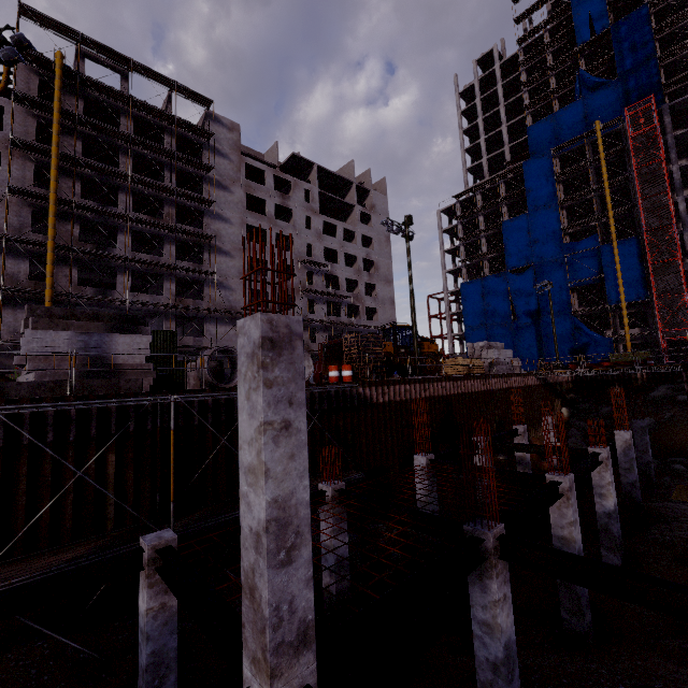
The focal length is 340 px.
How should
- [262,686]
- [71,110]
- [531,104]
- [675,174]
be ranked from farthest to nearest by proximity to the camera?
1. [531,104]
2. [675,174]
3. [71,110]
4. [262,686]

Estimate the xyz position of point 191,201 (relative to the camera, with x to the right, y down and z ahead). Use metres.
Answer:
(-16.49, -15.44, 37.28)

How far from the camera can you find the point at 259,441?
386 centimetres

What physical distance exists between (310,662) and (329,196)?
181 feet

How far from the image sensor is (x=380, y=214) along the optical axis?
195ft

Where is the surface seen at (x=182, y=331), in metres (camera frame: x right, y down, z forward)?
(-20.27, -1.55, 43.09)

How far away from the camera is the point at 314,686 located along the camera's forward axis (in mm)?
3871

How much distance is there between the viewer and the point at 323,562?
35.0 feet

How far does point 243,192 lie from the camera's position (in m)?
42.0

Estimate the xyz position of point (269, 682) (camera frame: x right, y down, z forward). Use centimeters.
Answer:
(-77, 348, 354)

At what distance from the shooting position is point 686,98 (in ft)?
135

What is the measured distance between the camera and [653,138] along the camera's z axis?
1606 inches

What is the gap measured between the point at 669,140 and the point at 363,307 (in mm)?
42907

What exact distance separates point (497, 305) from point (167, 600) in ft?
185

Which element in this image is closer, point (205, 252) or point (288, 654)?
point (288, 654)

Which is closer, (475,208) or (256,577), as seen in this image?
(256,577)

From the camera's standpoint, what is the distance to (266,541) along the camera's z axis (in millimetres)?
3691

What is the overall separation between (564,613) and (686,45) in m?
67.3

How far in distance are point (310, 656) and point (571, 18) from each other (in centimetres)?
8365

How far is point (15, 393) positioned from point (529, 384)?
3673cm

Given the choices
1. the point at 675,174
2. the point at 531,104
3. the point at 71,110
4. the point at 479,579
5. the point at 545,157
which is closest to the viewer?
the point at 479,579

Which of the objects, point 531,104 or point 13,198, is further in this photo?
point 531,104

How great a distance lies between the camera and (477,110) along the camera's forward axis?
212ft
